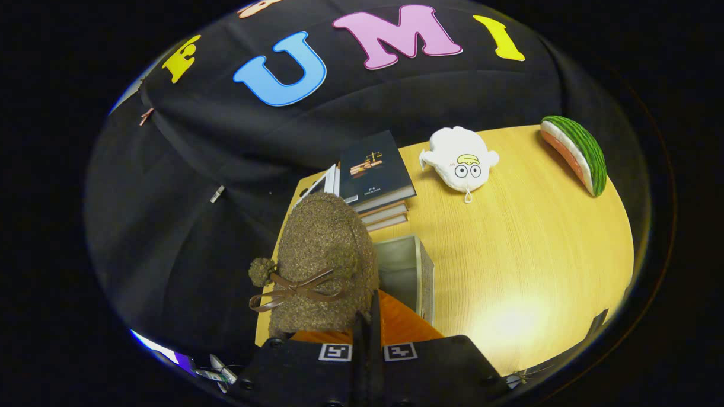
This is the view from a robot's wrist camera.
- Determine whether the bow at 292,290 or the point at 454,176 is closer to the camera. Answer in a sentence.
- Between the bow at 292,290 and the point at 454,176, the lens is nearest to the bow at 292,290.
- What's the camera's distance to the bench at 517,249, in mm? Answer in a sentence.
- From the lens, the bench at 517,249 is about 287 mm away.
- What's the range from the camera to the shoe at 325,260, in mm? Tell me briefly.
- The camera depth at the shoe at 325,260 is 120 mm.
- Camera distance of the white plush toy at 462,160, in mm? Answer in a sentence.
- The white plush toy at 462,160 has a depth from the camera of 381 mm.
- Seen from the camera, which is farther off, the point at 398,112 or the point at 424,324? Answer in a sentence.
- Out of the point at 398,112 and the point at 424,324, the one further from the camera is the point at 398,112.
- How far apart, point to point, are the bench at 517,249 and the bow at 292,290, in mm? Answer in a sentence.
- The bow at 292,290 lies at a distance from the bench at 517,249 of about 401 mm.
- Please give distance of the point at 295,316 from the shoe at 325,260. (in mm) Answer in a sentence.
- The distance from the point at 295,316 to the shoe at 325,260 is 47 mm.
